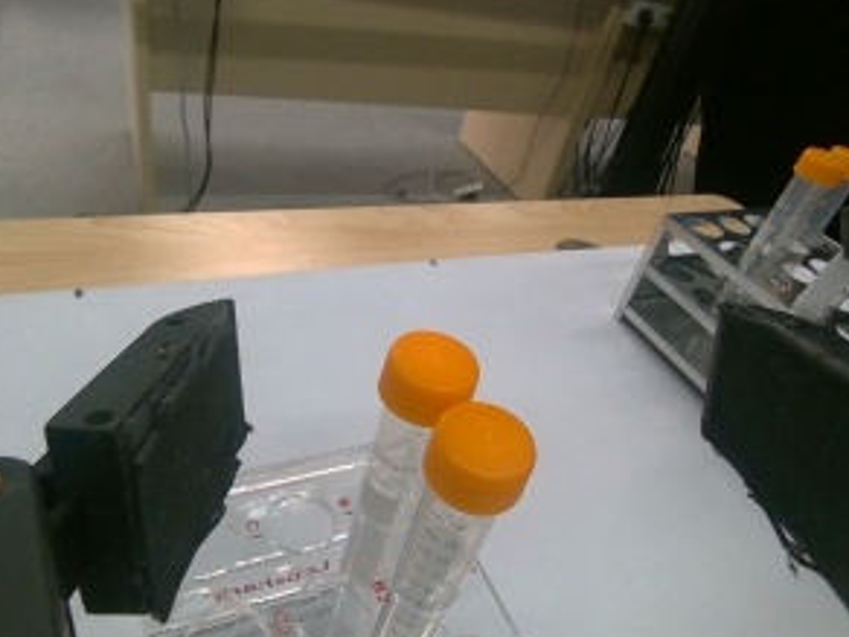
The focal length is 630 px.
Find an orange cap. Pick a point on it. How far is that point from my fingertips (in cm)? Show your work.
Where the fingertips would meet: pixel (465, 339), depth ≈ 11.2 cm
Orange cap: pixel (481, 455), depth ≈ 12.0 cm
Forward = object depth - fingertip depth = 12.0 - 11.2 = 0.8 cm
Right of the fingertips ≈ 0.4 cm
Down from the fingertips ≈ 2.2 cm
Total distance = sqrt(forward^2 + right^2 + down^2) = sqrt(0.8^2 + 0.4^2 + 2.2^2) = 2.4 cm
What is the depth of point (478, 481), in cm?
11.7
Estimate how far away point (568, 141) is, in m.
1.77
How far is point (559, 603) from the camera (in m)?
0.23
